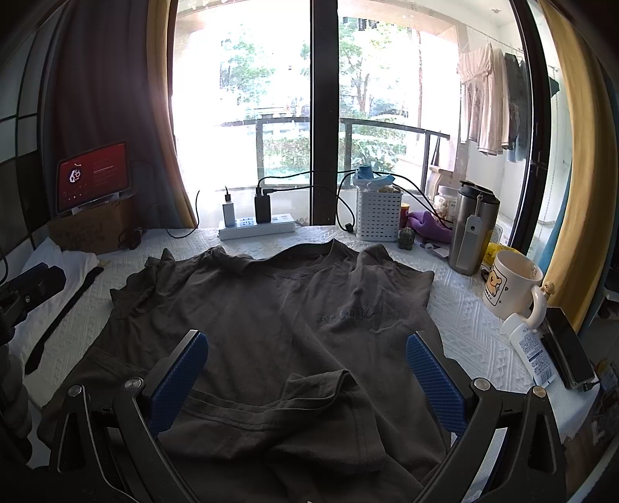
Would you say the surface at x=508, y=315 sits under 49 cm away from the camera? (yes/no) yes
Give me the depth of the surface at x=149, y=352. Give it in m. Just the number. 0.241
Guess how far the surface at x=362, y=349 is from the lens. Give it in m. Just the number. 0.260
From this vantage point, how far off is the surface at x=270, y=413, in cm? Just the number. 17.2
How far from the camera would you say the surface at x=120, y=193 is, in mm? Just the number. 461
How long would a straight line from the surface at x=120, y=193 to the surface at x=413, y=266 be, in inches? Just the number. 28.5
